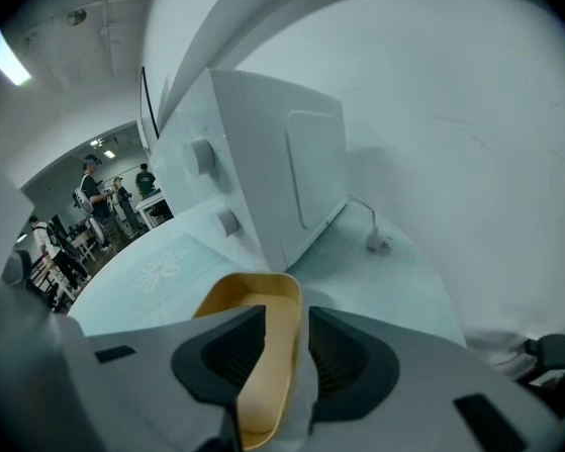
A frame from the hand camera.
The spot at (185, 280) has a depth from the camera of 10.3 inches.
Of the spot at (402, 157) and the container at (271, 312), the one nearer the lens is the container at (271, 312).
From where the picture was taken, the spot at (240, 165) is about 5.0 inches away.
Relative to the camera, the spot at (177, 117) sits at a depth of 5.6 inches.
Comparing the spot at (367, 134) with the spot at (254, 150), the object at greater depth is the spot at (367, 134).
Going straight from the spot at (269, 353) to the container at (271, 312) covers 2.0 inches.
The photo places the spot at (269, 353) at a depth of 5.0 inches.
